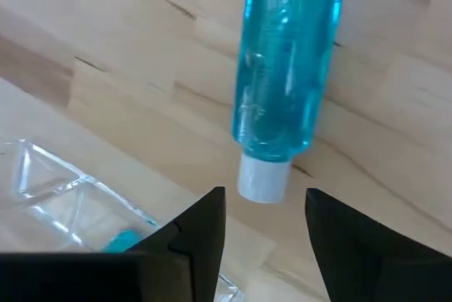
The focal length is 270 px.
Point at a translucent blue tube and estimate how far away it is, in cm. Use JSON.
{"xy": [289, 25], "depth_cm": 9.8}
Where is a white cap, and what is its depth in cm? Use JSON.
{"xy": [263, 175], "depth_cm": 11.9}
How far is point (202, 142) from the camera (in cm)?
14.4
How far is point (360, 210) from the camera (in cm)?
12.8
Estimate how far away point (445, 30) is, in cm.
9.9
